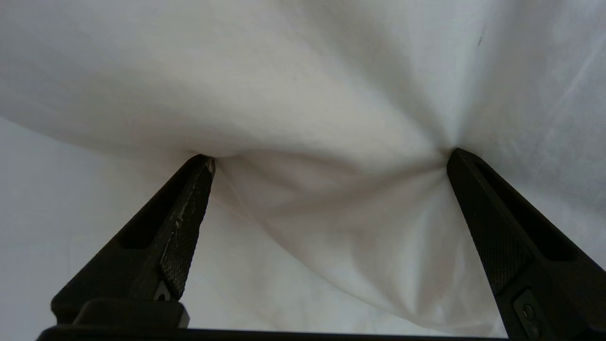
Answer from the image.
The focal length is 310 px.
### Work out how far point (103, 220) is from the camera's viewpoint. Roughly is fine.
About 5 in.

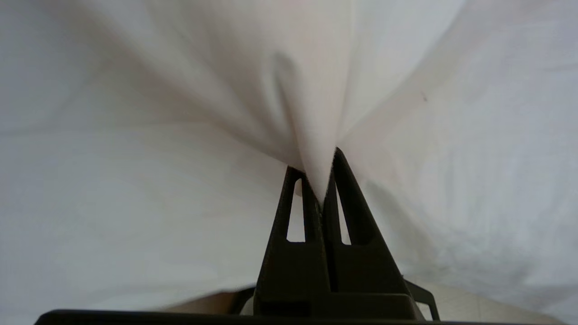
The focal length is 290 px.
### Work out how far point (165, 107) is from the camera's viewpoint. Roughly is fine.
About 8 in.

